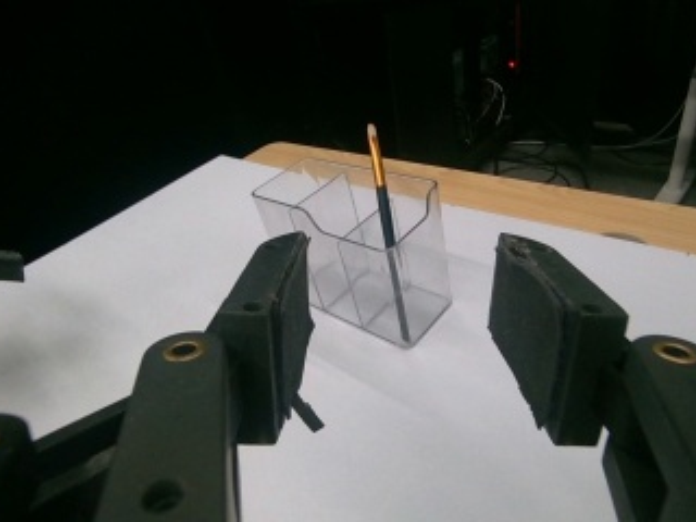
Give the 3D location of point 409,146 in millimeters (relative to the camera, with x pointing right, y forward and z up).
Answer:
(222, 1681, 408)

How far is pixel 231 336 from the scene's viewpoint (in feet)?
0.246

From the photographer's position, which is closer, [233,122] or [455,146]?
[233,122]

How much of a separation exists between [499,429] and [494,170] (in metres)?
1.745

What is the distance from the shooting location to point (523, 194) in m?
0.490

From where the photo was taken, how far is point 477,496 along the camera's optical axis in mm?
240

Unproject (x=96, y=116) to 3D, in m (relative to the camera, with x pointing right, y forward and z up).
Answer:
(-0.554, 1.059, 0.320)

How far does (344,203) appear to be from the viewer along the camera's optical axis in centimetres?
36.2

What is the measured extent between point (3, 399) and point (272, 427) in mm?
412

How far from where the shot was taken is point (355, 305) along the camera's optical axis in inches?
13.37

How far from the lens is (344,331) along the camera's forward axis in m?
0.359

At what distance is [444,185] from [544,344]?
1.573 feet

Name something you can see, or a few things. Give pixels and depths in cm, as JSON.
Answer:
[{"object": "box", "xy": [351, 255], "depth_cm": 30.1}]

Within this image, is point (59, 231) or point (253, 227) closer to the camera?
point (253, 227)

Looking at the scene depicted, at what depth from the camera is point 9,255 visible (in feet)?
1.203

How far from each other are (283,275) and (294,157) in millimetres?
643

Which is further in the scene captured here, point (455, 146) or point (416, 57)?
point (455, 146)

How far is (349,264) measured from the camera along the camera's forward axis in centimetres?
31.1
